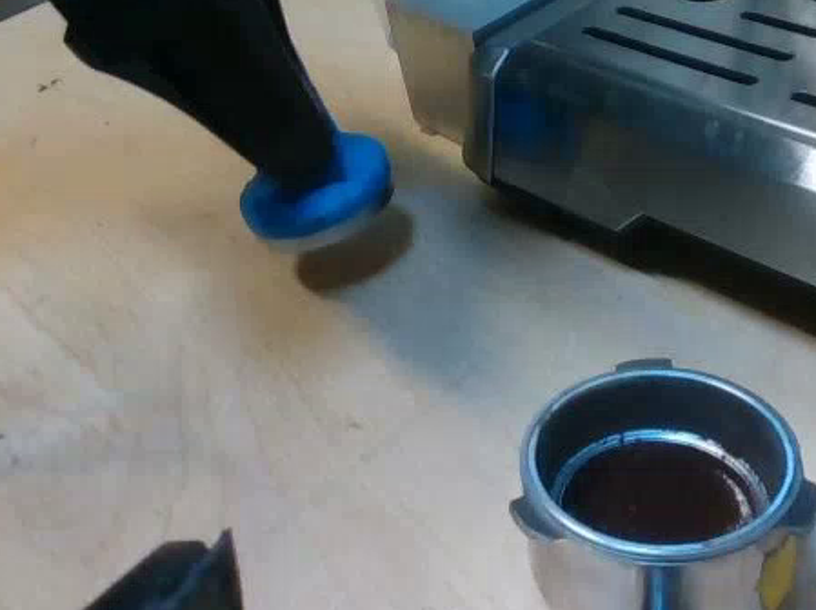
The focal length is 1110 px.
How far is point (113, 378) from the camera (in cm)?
34.9
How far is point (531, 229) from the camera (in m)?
0.38
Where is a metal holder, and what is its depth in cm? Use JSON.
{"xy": [706, 456], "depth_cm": 25.9}
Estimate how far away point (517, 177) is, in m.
0.36
